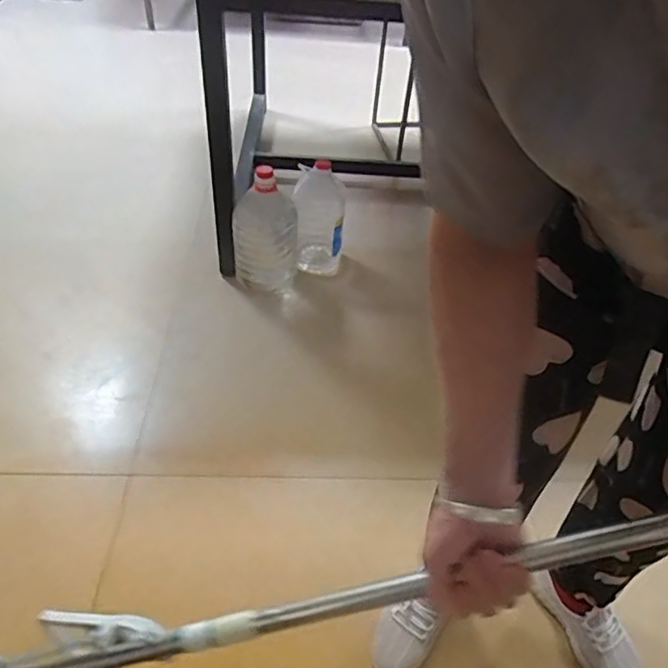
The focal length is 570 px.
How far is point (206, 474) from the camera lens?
1153 millimetres

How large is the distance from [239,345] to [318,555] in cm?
58.8

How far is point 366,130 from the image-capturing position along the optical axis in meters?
2.387

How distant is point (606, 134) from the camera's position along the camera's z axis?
8.61 inches

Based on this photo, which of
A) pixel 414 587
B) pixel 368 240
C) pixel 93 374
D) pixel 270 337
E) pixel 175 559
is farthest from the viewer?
pixel 368 240

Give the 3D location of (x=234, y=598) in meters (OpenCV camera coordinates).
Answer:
(-0.170, 0.451, 0.962)

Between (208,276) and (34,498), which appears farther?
(208,276)

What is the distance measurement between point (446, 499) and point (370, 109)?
2198 millimetres

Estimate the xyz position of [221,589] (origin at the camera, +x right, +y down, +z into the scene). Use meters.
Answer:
(-0.193, 0.437, 0.965)

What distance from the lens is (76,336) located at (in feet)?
4.631

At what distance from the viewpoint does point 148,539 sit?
1.001 metres

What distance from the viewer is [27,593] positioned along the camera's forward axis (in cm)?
100.5

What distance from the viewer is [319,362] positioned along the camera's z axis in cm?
139.8

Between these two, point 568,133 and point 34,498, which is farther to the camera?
point 34,498

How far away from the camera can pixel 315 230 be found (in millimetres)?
1595

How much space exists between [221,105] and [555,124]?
116.7 cm

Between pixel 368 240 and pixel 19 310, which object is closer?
pixel 19 310

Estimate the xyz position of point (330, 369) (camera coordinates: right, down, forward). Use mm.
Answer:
(-9, 88, 1386)

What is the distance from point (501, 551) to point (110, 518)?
906 millimetres

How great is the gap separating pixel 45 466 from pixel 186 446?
276 millimetres

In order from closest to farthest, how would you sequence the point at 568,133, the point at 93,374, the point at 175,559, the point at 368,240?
the point at 568,133
the point at 175,559
the point at 93,374
the point at 368,240

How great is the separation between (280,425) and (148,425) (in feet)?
0.935

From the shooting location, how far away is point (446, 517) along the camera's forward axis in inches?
18.17
